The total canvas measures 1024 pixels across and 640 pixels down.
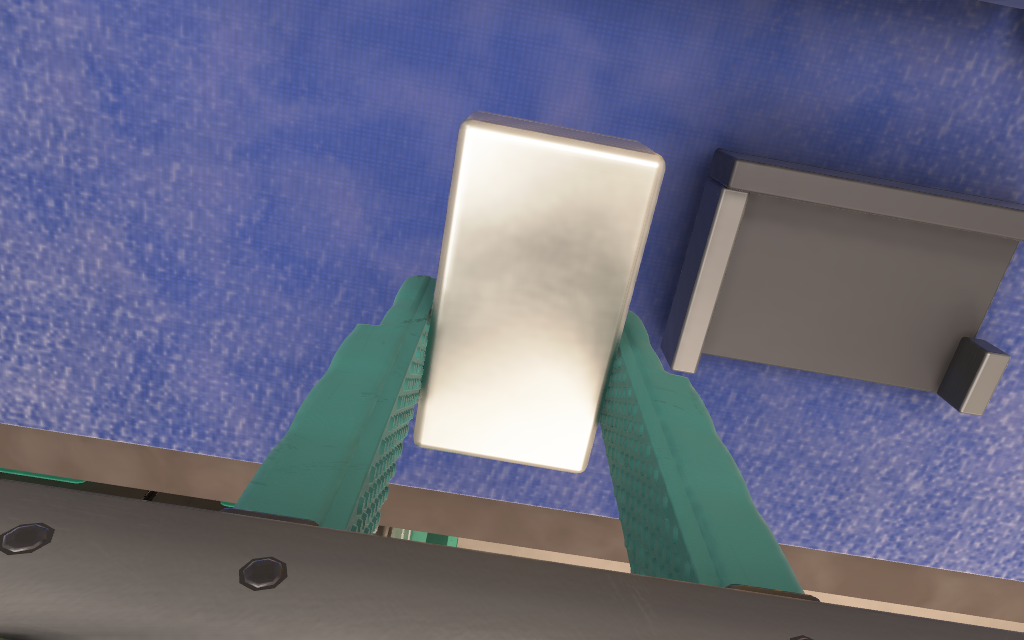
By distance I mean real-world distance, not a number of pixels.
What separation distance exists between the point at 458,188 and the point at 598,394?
0.065m

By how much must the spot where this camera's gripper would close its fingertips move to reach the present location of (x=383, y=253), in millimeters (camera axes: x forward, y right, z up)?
(193, -79, 43)

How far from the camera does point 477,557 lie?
76 millimetres

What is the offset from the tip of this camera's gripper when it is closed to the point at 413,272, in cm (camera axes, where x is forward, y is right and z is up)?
(19.7, -6.2, 3.2)

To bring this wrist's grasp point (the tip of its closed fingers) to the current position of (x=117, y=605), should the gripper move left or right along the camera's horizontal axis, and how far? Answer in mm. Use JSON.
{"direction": "left", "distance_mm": 39}

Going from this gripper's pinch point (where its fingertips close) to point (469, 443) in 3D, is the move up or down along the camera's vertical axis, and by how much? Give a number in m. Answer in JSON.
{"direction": "down", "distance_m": 0.031}

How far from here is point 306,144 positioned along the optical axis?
379 millimetres

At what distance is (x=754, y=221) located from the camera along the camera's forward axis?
0.375 m

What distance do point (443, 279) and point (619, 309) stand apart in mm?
45

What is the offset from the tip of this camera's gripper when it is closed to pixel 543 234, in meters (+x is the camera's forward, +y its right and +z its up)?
(-0.047, 0.006, 0.023)

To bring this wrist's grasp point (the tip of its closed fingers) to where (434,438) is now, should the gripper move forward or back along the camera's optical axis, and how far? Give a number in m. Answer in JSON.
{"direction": "back", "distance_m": 0.025}

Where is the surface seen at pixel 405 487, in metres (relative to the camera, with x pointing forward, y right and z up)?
(0.481, -0.077, -0.121)

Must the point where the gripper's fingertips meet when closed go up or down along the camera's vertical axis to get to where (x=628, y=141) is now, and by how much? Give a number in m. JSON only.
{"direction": "up", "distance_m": 0.050}

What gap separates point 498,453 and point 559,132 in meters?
0.087

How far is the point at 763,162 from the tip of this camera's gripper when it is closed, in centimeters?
19.0

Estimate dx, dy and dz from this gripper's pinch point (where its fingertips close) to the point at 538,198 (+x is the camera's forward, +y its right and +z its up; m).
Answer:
(-0.050, 0.004, 0.032)

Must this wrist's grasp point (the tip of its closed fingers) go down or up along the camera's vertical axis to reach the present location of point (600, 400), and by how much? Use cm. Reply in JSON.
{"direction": "down", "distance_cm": 1.9}

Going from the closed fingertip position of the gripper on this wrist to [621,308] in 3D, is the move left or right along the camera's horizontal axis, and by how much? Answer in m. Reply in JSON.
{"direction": "right", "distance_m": 0.026}

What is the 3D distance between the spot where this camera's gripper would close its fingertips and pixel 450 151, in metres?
0.200

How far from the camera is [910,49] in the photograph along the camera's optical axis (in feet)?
1.165
